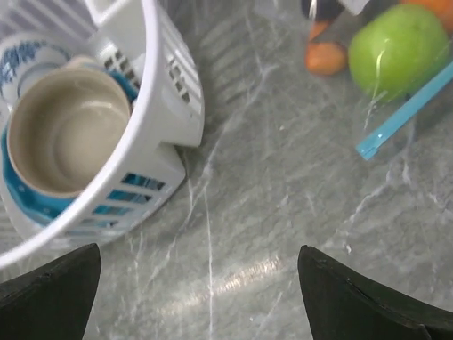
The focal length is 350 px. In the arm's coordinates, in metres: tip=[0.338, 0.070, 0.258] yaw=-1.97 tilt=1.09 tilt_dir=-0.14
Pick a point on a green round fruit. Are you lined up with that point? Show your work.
Green round fruit: pixel (397, 52)
Spot straight below the gripper: (309, 262)
Error right in the picture ≈ 0.093 m
Error up in the picture ≈ 0.166 m
Picture right, in the arm's axes = (cos(yaw), sin(yaw)) = (cos(-1.97), sin(-1.97)) = (-0.389, -0.921)
Picture up, in the arm's axes = (-sin(yaw), cos(yaw)) = (0.921, -0.389)
Move = error right × picture right + error up × picture up = 0.093 × (-0.389, -0.921) + 0.166 × (0.921, -0.389) = (0.117, -0.150) m
Target = tip + move = (0.338, 0.070) + (0.117, -0.150) = (0.455, -0.080) m
Length of the move = √(0.117² + (-0.150)²) = 0.190 m
Lined up (within 0.02 m)? 0.190 ≥ 0.02, so no
